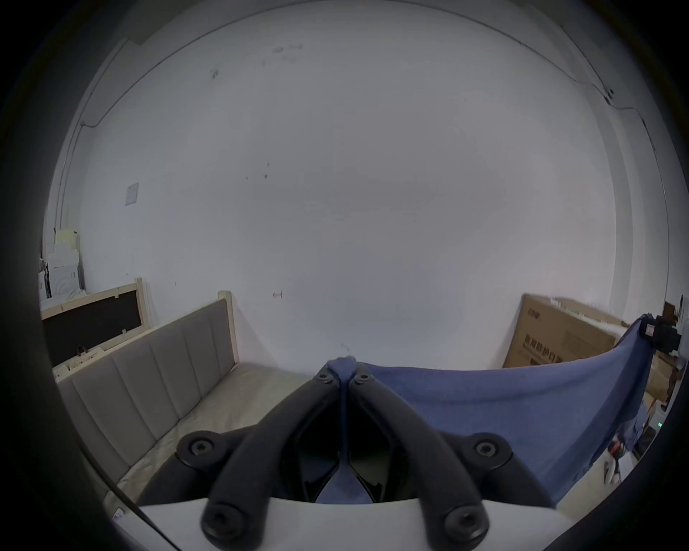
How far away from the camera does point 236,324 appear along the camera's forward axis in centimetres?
95.0

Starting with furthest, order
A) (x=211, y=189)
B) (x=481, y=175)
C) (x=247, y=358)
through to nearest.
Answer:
(x=247, y=358) → (x=211, y=189) → (x=481, y=175)

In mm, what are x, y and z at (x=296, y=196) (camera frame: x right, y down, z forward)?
(-212, -347, 826)

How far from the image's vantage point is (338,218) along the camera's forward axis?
829mm

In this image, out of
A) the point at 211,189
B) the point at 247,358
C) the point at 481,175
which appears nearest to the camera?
the point at 481,175

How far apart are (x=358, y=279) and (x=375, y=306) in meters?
0.14

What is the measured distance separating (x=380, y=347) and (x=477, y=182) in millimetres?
897

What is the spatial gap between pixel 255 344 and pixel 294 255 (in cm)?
51.9

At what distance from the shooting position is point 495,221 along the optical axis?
767mm

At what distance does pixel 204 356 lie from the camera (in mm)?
685

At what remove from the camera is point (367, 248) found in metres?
0.84

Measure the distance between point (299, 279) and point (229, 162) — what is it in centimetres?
70.7

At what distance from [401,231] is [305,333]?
0.63m

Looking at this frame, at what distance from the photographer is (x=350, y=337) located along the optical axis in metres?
0.91

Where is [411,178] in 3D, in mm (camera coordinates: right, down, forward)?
(282, -418, 774)

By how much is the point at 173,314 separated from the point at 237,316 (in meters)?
0.55

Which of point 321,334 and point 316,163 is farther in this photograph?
point 321,334

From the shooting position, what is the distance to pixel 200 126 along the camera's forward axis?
785 mm

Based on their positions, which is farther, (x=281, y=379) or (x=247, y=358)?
(x=247, y=358)

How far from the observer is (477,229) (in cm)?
78.3

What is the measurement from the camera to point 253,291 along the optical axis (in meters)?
0.91

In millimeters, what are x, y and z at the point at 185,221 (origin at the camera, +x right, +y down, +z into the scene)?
(-891, -308, 884)
